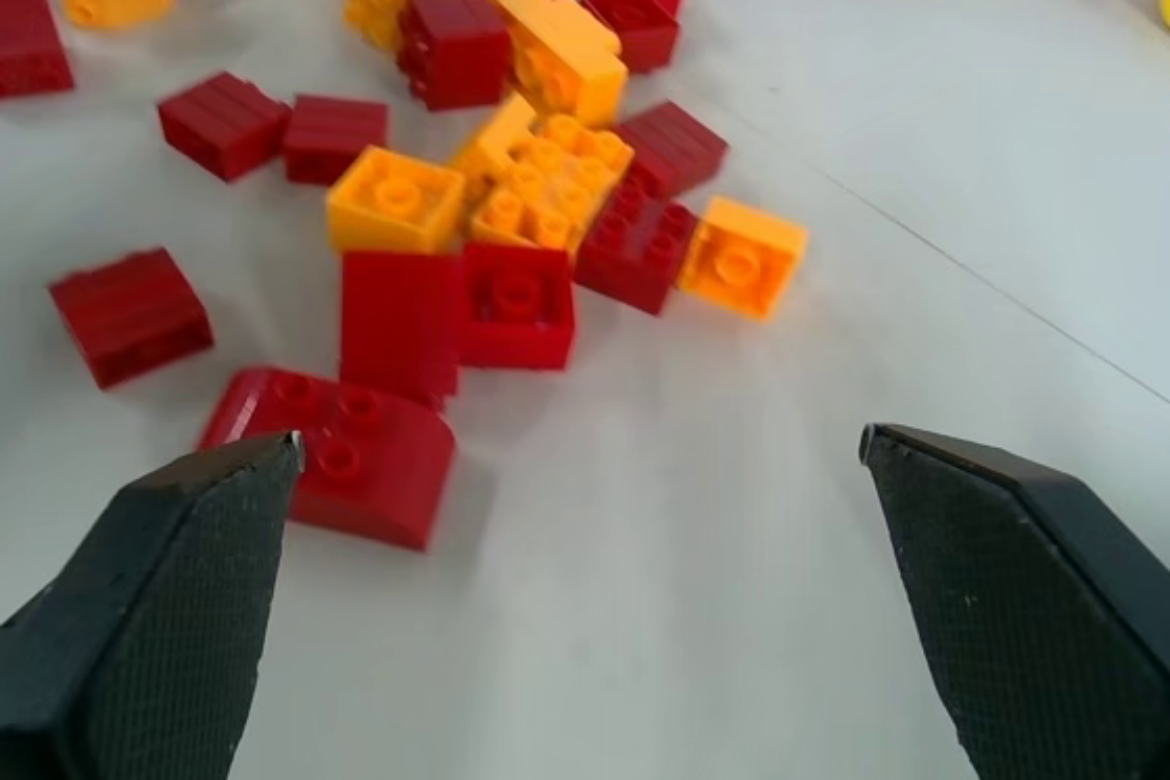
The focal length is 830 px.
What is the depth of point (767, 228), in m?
0.259
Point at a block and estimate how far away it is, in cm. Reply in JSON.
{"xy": [134, 316], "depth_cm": 21.0}
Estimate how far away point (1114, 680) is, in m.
0.061
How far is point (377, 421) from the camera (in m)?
0.197
